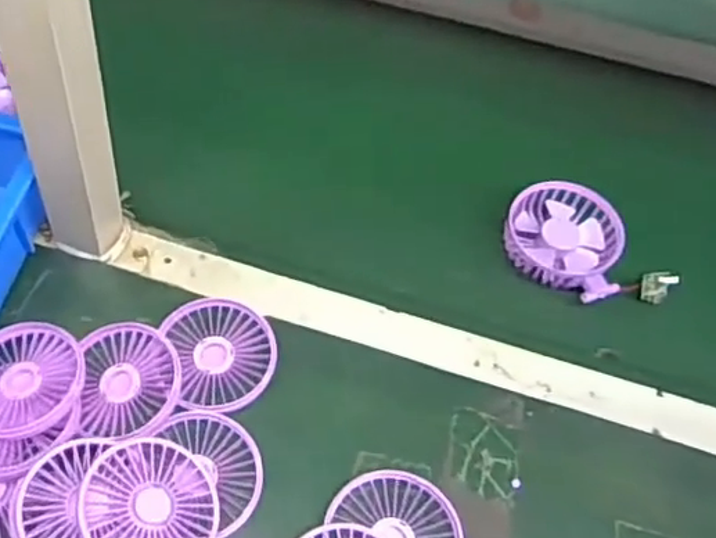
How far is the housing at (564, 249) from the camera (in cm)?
63.0
